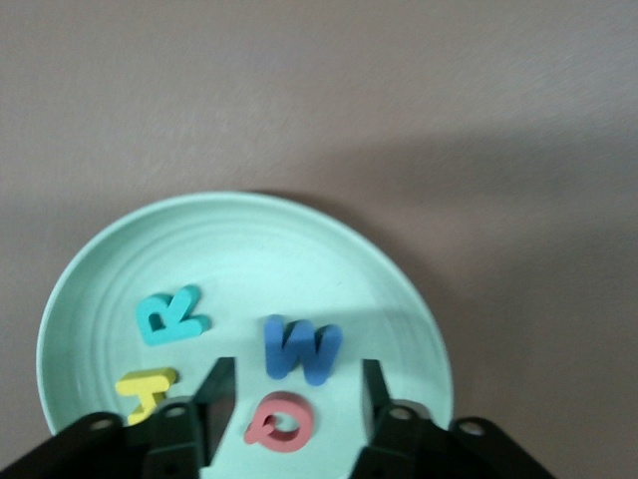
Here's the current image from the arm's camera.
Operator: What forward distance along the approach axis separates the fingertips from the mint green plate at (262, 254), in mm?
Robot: Approximately 27 millimetres.
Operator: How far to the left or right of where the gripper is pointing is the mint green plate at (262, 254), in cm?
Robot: About 1.8 centimetres left, I think.
